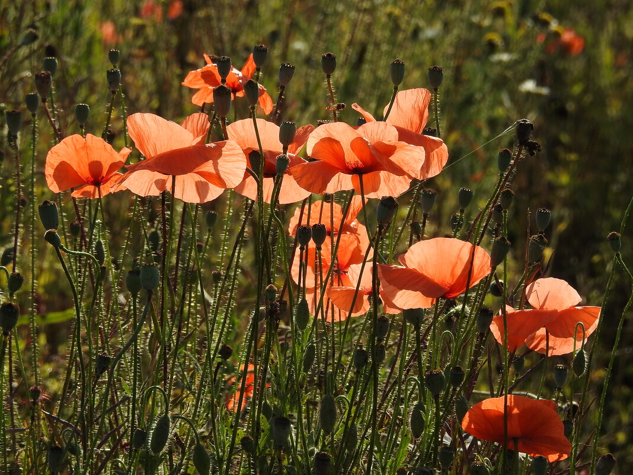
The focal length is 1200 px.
If I'm looking through this camera, how far away is the poppy flower near x=359, y=160?
Approximately 0.645m.

Depth estimate for the poppy flower on tall stem near x=180, y=160, please.
Approximately 0.614m.

Say whether the poppy bud near x=328, y=413 is located less than 1m from the camera that shot this. Return a boolean.
True

Estimate the distance that separates the poppy bud near x=328, y=413 and the poppy flower near x=359, y=160.
Approximately 0.136m.

Checking: how far is the spot at pixel x=85, y=161 from my camera right now?
Approximately 0.678m.

